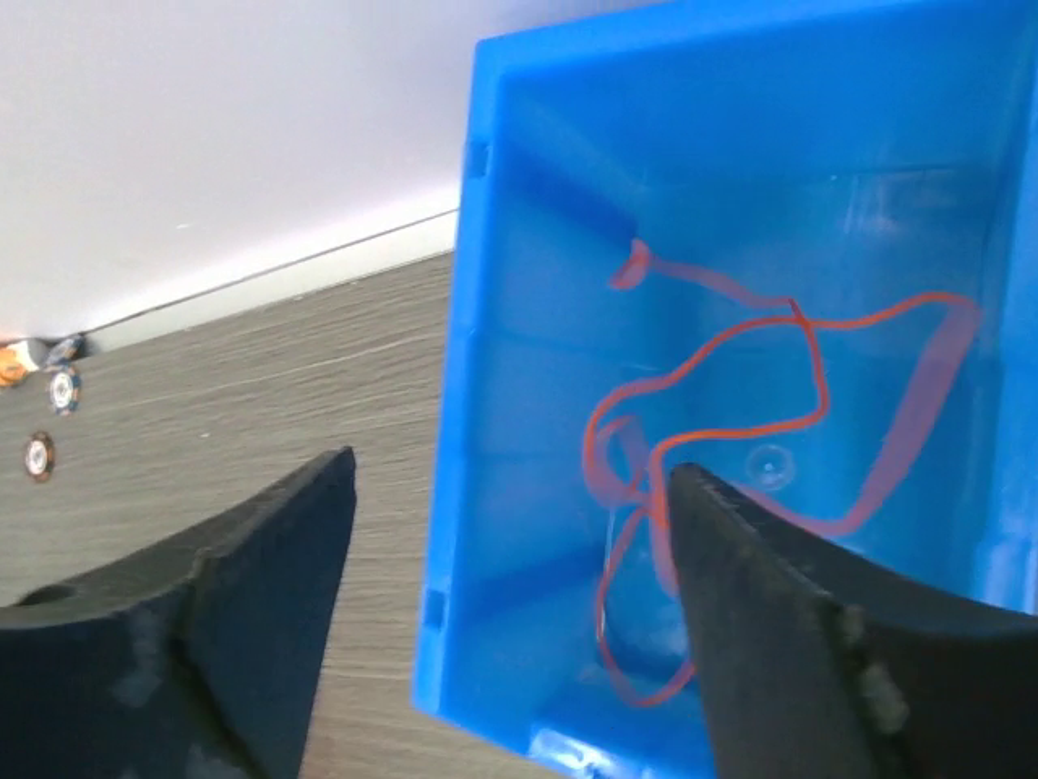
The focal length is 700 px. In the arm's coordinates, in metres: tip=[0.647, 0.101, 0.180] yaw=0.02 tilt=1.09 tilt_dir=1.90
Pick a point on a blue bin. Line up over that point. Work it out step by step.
Blue bin: pixel (831, 146)
Going straight down, the gripper lands at: (712, 474)
Gap right in the image ~ 0.055 m
Gap up in the image ~ 0.107 m
Image right, in the arm's axes = (cos(yaw), sin(yaw)) = (cos(0.02), sin(0.02)) = (1.000, 0.020)
Image up, in the arm's axes = (-sin(yaw), cos(yaw)) = (-0.020, 1.000)
Move = gap right * image right + gap up * image up = 0.055 * (1.000, 0.020) + 0.107 * (-0.020, 1.000) = (0.053, 0.108) m
New position = tip + move = (0.647, 0.101) + (0.053, 0.108) = (0.700, 0.209) m
Length of the move = sqrt(0.053**2 + 0.108**2) = 0.120 m
Lined up to begin with (within 0.02 m)? 0.120 >= 0.02, so no
